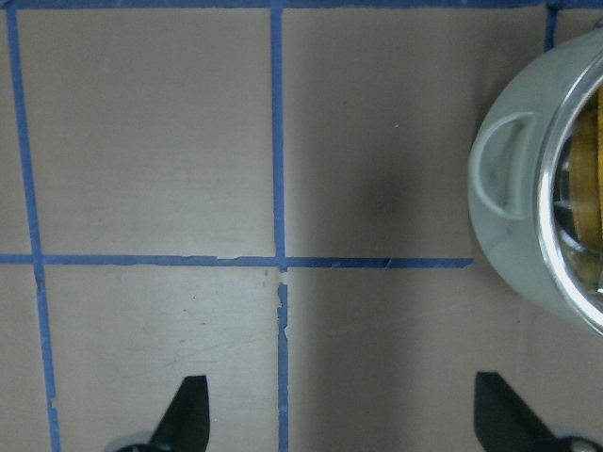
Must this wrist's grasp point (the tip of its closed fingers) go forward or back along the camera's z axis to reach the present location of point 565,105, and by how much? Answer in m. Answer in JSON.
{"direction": "forward", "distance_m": 0.126}

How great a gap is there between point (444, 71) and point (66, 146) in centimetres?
36.8

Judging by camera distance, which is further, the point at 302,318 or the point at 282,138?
the point at 302,318

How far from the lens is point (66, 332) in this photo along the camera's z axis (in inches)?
17.78

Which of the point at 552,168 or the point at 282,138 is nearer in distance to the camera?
the point at 552,168

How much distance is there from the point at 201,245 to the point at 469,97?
29.5 cm

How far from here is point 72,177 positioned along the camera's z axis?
0.43 metres

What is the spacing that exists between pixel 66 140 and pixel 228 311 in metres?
0.23

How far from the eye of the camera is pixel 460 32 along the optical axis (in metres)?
0.40

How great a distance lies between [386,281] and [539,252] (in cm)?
15.5

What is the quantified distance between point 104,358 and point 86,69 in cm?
29.0

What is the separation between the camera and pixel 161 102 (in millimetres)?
415

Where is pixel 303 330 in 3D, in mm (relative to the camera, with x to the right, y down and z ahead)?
(-2, 108, 447)

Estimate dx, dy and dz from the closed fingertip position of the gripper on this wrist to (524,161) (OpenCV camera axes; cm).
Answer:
(14.7, -10.5, 15.6)

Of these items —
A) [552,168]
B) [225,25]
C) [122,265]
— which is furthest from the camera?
[122,265]

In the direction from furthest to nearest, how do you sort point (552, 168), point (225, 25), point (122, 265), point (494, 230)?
1. point (122, 265)
2. point (225, 25)
3. point (494, 230)
4. point (552, 168)

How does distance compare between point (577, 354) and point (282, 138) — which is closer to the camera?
point (282, 138)

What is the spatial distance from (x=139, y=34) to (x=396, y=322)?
0.37m

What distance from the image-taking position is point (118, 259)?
43.8cm

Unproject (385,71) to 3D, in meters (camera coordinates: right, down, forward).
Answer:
(0.075, -0.144, 0.406)

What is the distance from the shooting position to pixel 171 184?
0.43 metres

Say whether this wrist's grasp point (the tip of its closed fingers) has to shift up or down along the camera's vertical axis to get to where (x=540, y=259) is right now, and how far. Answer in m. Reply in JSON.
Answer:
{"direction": "up", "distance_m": 0.033}

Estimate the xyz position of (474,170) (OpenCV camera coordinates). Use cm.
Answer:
(13.4, -4.3, 34.7)

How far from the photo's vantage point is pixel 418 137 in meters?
0.41

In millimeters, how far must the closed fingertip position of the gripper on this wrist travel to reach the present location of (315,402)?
325

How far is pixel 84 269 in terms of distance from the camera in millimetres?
441

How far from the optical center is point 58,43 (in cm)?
40.8
